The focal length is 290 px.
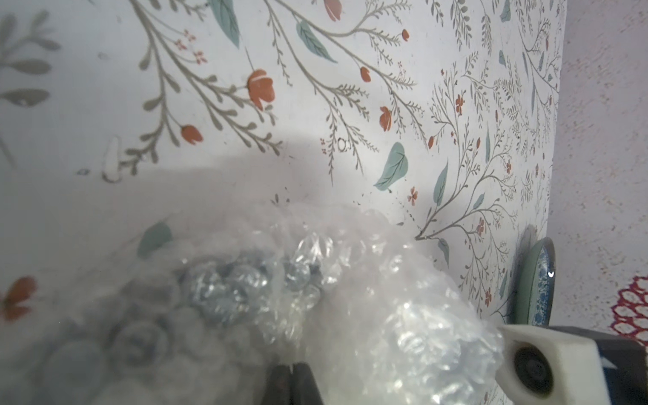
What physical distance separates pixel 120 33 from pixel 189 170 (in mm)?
36

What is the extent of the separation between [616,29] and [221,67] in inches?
26.00

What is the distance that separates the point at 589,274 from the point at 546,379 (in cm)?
51.0

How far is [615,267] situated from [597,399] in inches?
20.21

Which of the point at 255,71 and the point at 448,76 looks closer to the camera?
the point at 255,71

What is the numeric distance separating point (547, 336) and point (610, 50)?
0.57m

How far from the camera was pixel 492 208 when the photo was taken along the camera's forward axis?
0.30m

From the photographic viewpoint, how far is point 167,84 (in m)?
0.08

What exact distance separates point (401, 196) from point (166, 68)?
137 millimetres

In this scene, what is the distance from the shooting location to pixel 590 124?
19.95 inches

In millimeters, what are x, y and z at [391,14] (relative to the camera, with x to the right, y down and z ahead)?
(34, -90, 153)

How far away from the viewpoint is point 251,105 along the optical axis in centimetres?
9.6

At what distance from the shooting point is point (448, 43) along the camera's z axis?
209 millimetres

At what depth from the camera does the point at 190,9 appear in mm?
82

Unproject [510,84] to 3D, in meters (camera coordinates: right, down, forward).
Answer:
(0.189, -0.112, 0.311)

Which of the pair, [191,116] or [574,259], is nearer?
[191,116]

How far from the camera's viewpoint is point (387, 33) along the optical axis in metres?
0.15

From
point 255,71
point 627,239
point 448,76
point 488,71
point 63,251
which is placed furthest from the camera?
point 627,239

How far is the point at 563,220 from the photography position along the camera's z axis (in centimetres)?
52.7

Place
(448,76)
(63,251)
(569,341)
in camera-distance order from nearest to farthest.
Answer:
1. (63,251)
2. (569,341)
3. (448,76)

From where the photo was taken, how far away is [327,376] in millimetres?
95

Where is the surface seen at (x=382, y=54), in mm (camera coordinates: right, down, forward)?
(29, -70, 151)
